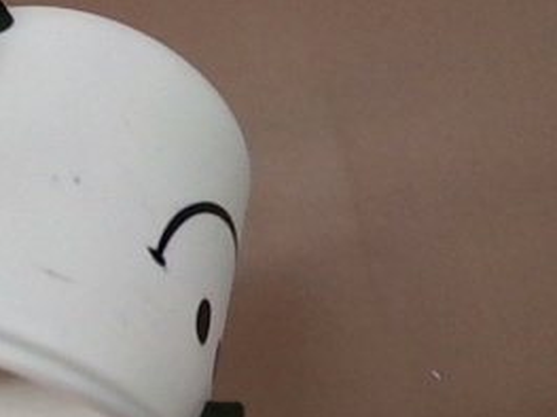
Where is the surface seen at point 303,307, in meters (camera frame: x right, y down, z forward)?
(0.013, 0.054, 0.459)

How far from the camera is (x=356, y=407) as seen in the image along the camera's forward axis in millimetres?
453

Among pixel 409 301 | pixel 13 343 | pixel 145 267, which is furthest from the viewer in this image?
pixel 409 301

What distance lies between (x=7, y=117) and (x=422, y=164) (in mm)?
347

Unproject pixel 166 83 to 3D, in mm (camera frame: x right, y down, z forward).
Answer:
(-23, -26, 166)

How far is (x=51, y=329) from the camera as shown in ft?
0.416

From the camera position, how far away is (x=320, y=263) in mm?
462

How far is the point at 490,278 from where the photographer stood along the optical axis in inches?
18.08

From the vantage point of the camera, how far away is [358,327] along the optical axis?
0.458 metres

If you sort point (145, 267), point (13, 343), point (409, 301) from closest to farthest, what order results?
point (13, 343)
point (145, 267)
point (409, 301)

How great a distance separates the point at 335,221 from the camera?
46.5 centimetres

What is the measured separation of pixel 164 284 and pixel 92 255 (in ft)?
0.051

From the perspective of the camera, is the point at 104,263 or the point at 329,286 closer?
the point at 104,263

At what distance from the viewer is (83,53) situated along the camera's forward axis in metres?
0.159

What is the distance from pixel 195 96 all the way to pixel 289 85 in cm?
30.9

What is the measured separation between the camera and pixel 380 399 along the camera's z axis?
45.3 centimetres

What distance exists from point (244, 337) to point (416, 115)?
158mm

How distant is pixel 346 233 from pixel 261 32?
0.419 ft

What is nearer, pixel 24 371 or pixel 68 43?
pixel 24 371

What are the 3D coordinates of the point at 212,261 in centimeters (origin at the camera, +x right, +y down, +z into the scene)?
(-1.3, 1.0, 16.3)

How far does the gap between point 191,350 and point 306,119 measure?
1.091 ft

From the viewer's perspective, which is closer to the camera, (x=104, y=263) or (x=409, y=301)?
(x=104, y=263)

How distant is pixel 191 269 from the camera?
6.10 inches
